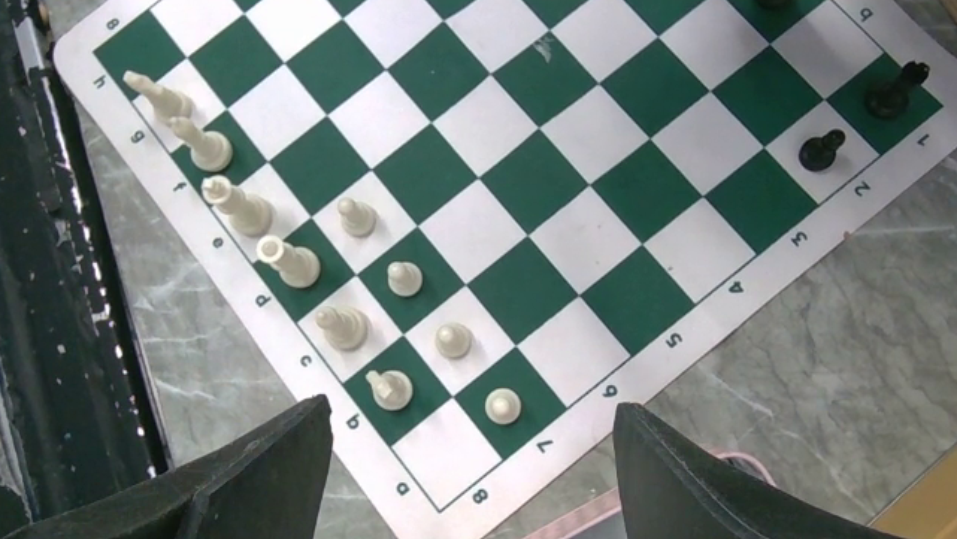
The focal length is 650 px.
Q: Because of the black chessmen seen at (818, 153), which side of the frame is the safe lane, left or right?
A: Left
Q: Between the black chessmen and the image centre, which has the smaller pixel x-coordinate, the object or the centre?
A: The centre
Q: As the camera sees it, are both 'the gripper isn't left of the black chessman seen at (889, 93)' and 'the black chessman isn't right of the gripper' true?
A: No
